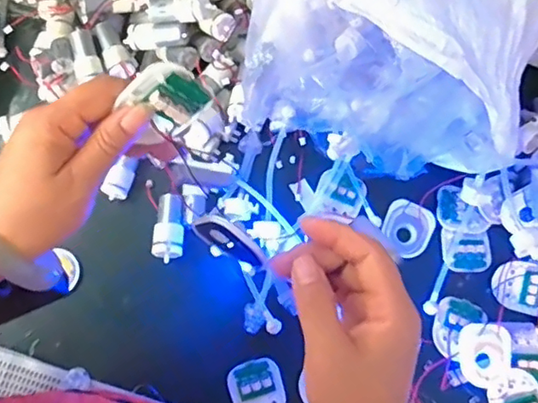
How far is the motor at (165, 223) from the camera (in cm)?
57.3
